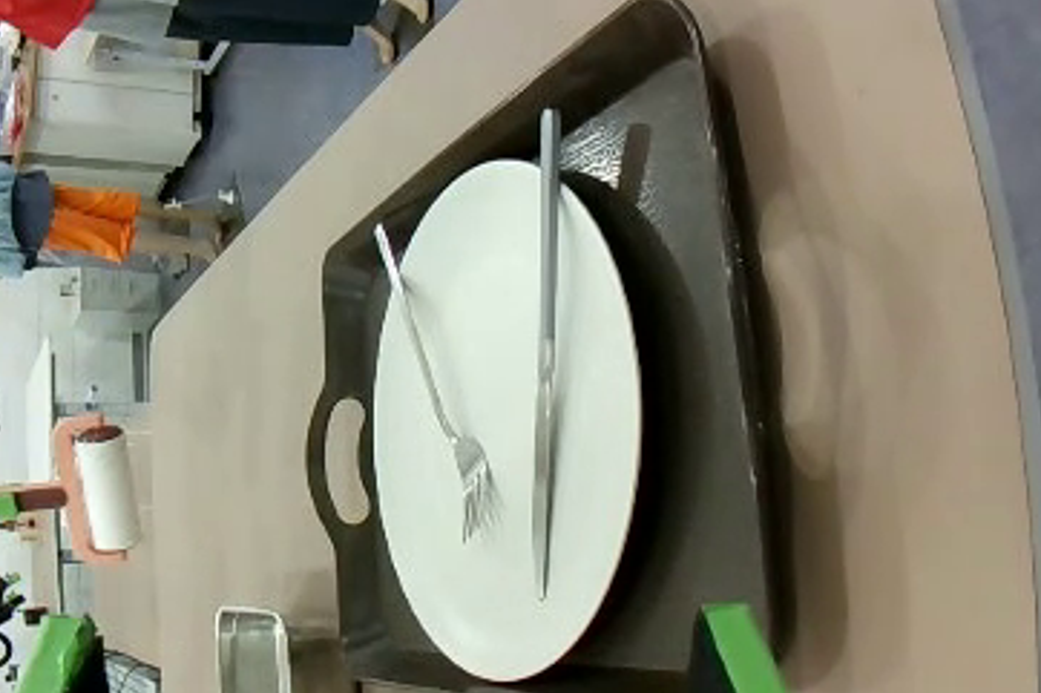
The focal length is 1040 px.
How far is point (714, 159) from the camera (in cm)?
37.5
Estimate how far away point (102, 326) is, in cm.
410.6
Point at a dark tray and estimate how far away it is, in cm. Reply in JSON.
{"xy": [651, 133], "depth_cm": 44.1}
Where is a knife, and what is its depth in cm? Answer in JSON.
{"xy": [547, 125], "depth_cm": 46.1}
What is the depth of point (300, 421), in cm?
83.8
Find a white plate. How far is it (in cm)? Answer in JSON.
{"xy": [470, 263], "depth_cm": 55.1}
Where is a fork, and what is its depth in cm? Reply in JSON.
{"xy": [470, 464], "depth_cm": 54.7}
